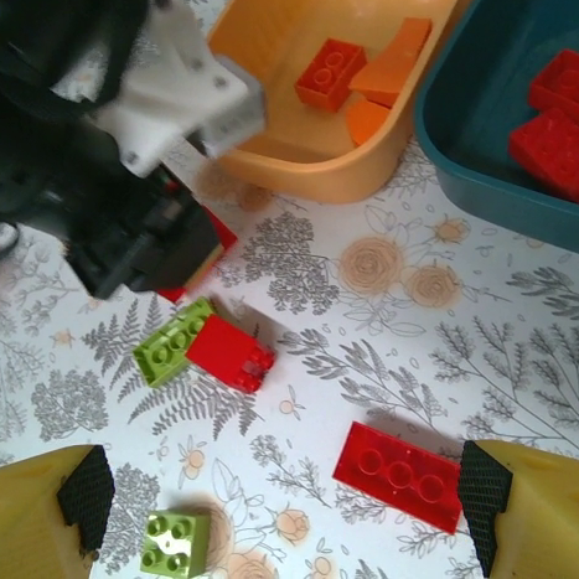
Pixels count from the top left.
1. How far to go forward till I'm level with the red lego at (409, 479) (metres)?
Around 0.107 metres to go.
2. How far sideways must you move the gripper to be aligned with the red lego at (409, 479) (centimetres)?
Around 6.5 centimetres right.
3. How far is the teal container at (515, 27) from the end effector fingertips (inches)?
Around 13.9 inches, I'd say.
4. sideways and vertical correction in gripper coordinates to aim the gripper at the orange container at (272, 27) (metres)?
Go 0.005 metres left and 0.093 metres up.
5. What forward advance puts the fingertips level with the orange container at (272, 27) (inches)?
Close to 14.8 inches.
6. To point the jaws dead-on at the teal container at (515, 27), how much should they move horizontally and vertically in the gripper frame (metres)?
Go 0.162 metres right and 0.090 metres up.
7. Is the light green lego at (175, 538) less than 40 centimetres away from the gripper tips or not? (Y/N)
Y
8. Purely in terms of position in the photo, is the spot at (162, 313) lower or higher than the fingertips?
In the photo, the spot at (162, 313) appears higher than the fingertips.
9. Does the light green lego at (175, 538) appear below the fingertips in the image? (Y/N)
Y.
